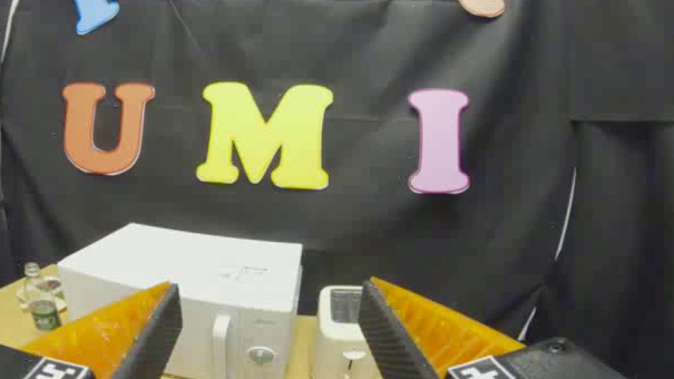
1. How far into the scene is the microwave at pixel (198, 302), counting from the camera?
It's roughly 48.4 cm from the lens.
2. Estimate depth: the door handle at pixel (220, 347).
Roughly 48.0 cm.
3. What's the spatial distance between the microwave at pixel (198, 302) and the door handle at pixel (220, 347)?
Estimated: 8.9 cm.
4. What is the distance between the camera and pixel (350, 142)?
Estimated at 93.8 cm.
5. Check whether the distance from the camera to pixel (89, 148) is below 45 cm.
no
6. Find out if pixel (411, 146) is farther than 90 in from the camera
no
